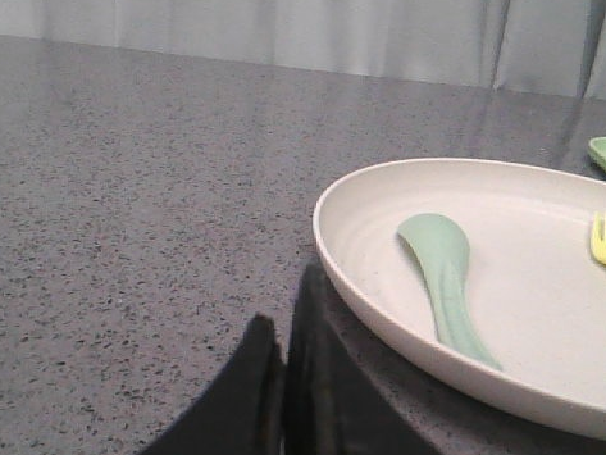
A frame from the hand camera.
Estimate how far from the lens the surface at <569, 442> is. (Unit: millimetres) Approximately 219 millimetres
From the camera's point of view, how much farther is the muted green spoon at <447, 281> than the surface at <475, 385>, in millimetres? Approximately 72 millimetres
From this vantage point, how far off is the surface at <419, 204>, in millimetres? Approximately 368 millimetres
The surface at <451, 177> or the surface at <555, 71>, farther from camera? The surface at <555, 71>
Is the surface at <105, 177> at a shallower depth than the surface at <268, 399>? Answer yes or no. No
